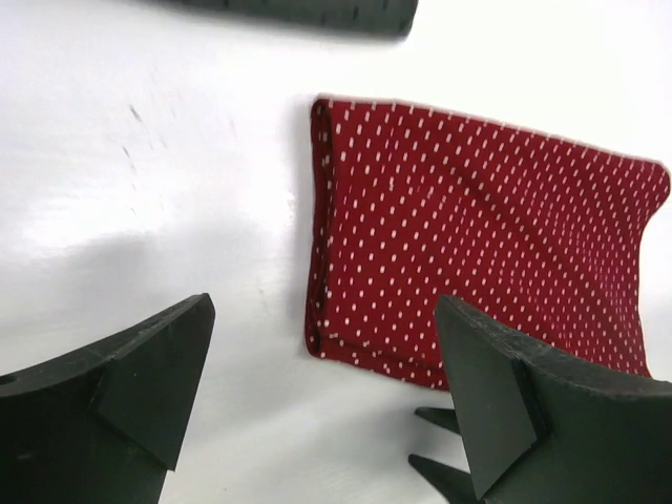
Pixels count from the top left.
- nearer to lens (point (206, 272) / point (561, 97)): Point (206, 272)
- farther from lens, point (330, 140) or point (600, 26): Point (600, 26)
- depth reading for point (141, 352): 4 in
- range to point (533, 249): 14 in
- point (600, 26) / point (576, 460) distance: 20 in
